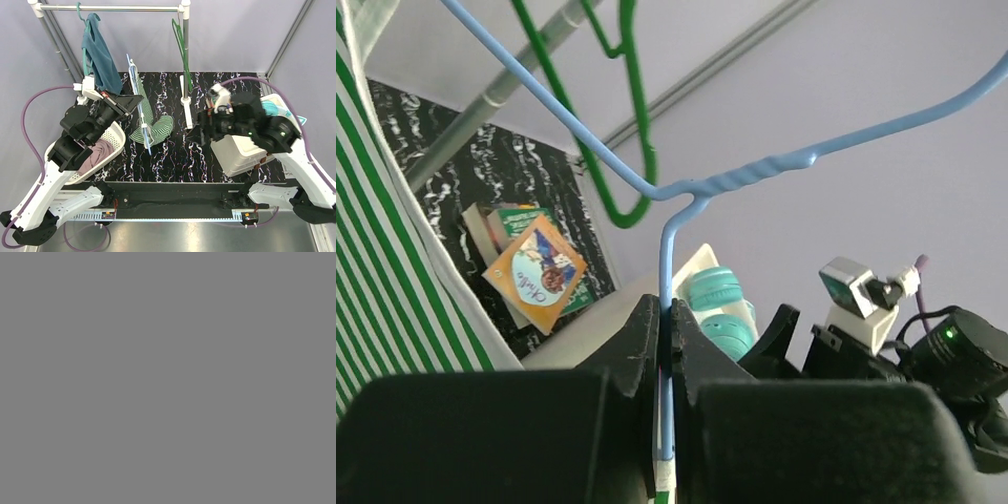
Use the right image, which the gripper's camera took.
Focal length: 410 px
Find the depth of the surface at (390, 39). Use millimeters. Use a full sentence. Measured from the camera, the surface at (390, 39) is 595 millimeters away.
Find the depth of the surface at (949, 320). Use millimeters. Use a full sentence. Measured from the camera, the surface at (949, 320) is 324 millimeters away.
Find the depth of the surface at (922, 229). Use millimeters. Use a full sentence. Measured from the camera, the surface at (922, 229) is 748 millimeters away.
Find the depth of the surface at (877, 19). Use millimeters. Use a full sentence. Measured from the camera, the surface at (877, 19) is 782 millimeters away.
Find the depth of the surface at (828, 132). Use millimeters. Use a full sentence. Measured from the camera, the surface at (828, 132) is 823 millimeters away.
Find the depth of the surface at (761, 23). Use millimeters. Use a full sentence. Measured from the camera, the surface at (761, 23) is 860 millimeters away.
